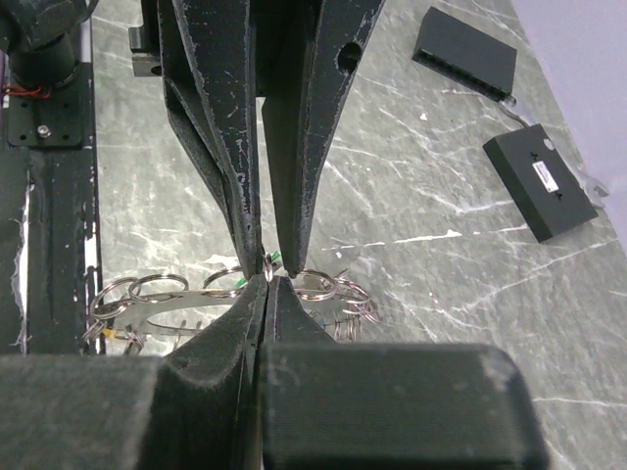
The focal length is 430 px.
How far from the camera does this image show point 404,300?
0.50 meters

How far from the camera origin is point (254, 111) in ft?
0.42

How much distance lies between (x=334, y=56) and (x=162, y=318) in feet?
1.16

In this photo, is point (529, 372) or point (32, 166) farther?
point (529, 372)

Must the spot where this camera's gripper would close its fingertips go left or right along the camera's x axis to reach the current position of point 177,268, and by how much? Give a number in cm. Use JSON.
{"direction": "left", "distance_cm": 12.7}

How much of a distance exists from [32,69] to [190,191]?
0.20 m

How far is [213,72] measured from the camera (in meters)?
0.12

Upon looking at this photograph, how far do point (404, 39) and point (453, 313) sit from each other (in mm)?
422

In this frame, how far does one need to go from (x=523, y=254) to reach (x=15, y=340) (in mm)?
594

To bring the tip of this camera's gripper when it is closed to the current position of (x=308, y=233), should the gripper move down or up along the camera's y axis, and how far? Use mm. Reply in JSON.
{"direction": "up", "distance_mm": 19}

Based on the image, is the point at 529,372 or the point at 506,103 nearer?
the point at 529,372

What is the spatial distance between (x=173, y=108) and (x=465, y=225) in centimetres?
48.1

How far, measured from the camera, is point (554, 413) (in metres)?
0.51

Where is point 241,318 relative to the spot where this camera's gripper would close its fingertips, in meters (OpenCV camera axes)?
(-0.003, 0.002, -0.048)

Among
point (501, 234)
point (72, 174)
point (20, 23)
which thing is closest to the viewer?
point (20, 23)

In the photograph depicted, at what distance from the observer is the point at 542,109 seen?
70.0cm

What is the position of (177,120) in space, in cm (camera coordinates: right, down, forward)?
(-5.4, -4.6, 16.6)

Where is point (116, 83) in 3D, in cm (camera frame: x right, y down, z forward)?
(-23.3, -17.9, 48.6)

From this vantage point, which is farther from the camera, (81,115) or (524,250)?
(524,250)

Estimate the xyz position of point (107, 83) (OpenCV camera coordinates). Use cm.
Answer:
(-24.2, -17.8, 48.2)

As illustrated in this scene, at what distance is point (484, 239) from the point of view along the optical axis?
22.50 inches

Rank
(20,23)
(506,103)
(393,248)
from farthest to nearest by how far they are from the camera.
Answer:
(506,103), (393,248), (20,23)

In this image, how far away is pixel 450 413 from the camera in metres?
0.03

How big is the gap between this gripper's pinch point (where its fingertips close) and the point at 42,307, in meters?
0.34

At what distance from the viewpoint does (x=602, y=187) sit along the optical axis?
668mm

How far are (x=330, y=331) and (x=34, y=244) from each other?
1.021 ft

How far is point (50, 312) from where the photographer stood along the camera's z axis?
0.38m
